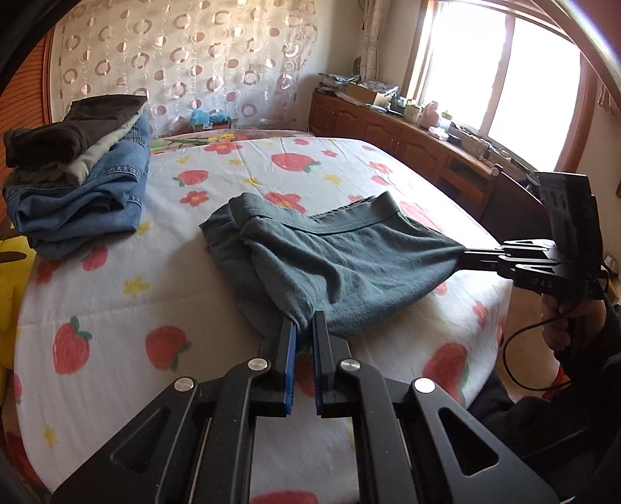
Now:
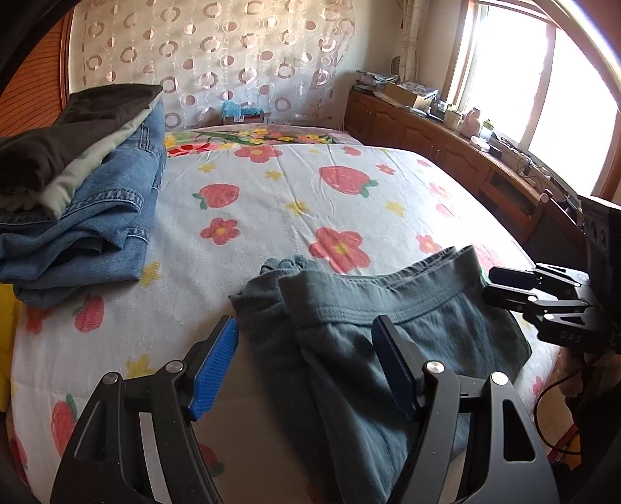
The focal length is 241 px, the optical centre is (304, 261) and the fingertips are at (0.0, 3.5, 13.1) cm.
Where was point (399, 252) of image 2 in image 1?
[330, 205]
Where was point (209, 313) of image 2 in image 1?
[187, 245]
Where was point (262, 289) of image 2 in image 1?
[219, 214]
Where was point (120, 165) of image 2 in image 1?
[124, 151]
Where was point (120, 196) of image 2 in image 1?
[126, 170]
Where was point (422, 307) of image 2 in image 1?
[339, 228]
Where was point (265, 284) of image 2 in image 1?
[222, 211]
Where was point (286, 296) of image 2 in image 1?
[234, 214]
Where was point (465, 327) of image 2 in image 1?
[383, 245]
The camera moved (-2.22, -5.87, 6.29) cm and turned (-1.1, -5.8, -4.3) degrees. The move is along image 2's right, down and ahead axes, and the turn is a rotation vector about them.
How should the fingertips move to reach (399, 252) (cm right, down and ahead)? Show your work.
Same point in image 1: (330, 205)
Lens distortion: small
With the camera's turn undone = (330, 205) rotated by (1.1, 5.8, 4.3) degrees = (360, 202)
Shift in y = 202 - 252 = -50 px
Pixels from centre = 202 - 261 = -59 px
Depth = (focal length · move down - pixels from centre · move ahead) / shift = (241 · (-5.87) - (-59) · 6.29) / (-50) = (-1414.67 - (-371.11)) / (-50) = -1043.56 / (-50) = 20.9 cm
Right of the camera ≈ 8.7 cm
Down from the camera ≈ -0.8 cm
Offset = (right, down, depth) - fingertips = (8.7, -0.8, 20.9) - (0.0, 3.5, 13.1) = (8.7, -4.3, 7.8) cm
Between the fingers? no
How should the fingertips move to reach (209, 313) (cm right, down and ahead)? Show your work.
Same point in image 1: (187, 245)
Lens distortion: too large to triangulate
Depth by eye ≈ 14.4 cm
Right of the camera ≈ -6.1 cm
Down from the camera ≈ 3.3 cm
Offset = (right, down, depth) - fingertips = (-6.1, 3.3, 14.4) - (0.0, 3.5, 13.1) = (-6.1, -0.2, 1.3) cm
Between the fingers? no
